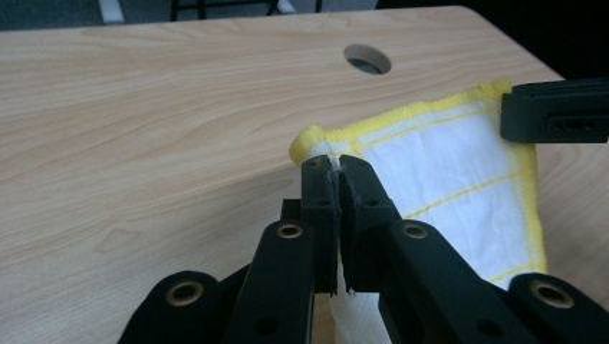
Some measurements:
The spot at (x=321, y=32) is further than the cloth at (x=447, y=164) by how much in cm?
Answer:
18.0
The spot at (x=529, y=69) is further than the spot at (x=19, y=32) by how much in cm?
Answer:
15.2
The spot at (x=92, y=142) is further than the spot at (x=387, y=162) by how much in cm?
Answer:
5.5
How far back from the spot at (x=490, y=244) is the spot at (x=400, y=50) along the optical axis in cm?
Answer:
19.0
